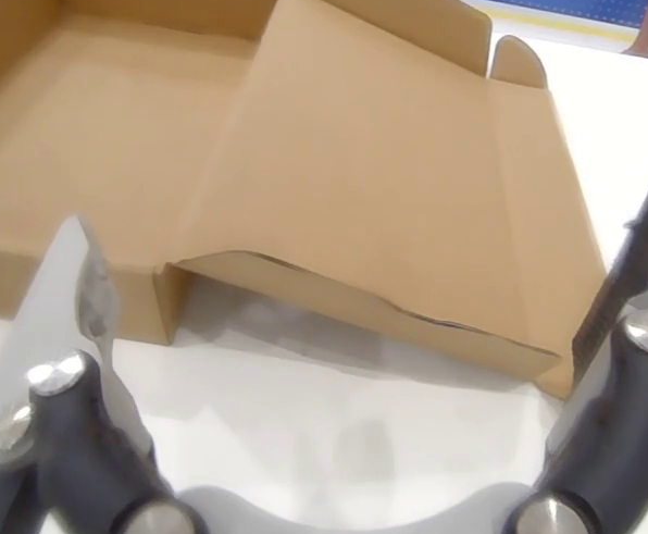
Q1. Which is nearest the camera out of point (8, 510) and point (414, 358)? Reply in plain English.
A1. Point (8, 510) is closest.

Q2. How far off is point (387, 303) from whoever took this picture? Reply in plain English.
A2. Roughly 0.227m.

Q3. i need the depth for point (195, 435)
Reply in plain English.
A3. The camera is 0.272m from point (195, 435).

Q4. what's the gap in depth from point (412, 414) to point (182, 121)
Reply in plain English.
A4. 0.118m, approximately.

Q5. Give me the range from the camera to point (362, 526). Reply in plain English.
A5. Its depth is about 0.254m.

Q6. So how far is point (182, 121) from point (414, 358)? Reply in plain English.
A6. It's about 0.252m.

